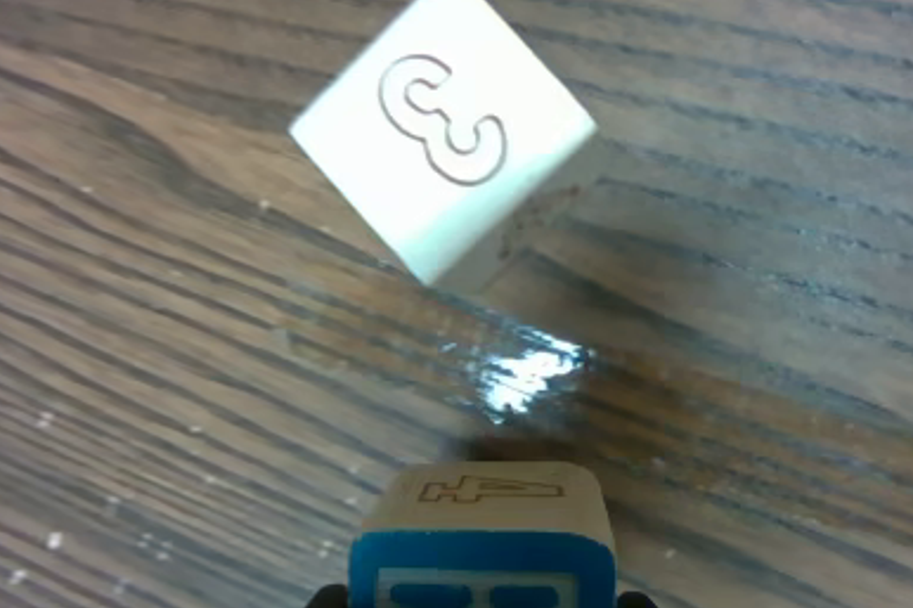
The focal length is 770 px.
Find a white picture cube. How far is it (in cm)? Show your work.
Location: (448, 131)
Edges: (368, 219), (537, 60)
Size in pixels = √((537 - 368)² + (219 - 60)²) = 232 px
Actual size ≈ 3.0 cm
Depth = focal length × actual size / size in pixels = 770 × 3.0 / 232 = 10.0 cm
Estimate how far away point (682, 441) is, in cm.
12.5
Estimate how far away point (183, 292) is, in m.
0.138
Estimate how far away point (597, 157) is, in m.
0.126
